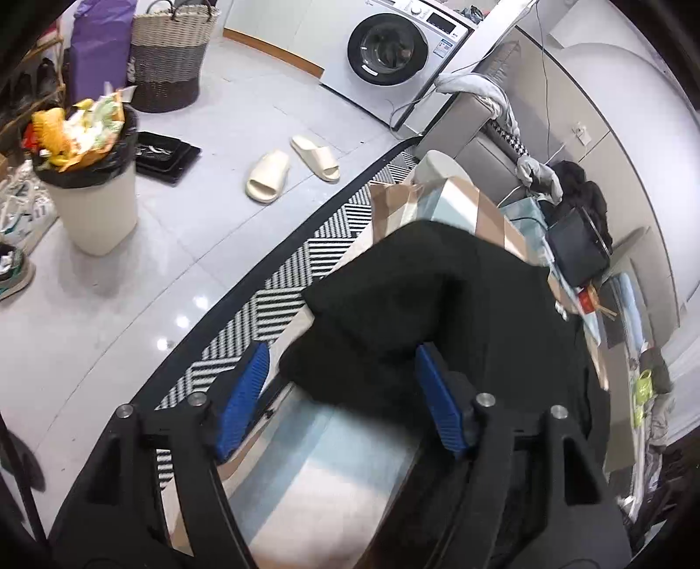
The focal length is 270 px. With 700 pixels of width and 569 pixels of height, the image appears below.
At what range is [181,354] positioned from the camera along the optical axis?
554 mm

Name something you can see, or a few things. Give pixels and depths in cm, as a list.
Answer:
- black-and-white zigzag rug (280,302): 73.5 cm
- glossy pale grey tiled floor (210,228): 77.6 cm
- white front-loading washing machine (394,48): 133.6 cm

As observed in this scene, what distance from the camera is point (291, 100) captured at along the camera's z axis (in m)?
1.402

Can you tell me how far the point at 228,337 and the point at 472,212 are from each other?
0.603 meters

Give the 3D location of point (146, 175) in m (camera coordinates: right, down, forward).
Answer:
(-0.705, -0.364, 0.744)

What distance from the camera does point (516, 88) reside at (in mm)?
1405

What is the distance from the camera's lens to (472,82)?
104.6 centimetres

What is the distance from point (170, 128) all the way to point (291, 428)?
1.281 m

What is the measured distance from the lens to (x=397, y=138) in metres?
1.705

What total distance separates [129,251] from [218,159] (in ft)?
1.692

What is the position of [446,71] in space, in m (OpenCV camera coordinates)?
(0.671, -1.298, 1.251)

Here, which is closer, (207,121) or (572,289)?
(572,289)

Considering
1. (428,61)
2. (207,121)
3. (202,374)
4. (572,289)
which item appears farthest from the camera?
(428,61)

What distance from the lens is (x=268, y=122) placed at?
118.1 centimetres

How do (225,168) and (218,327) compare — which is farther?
(225,168)

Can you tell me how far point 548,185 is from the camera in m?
1.184

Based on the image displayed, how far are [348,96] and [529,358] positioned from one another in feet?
6.661

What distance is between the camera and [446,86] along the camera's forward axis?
3.702 ft
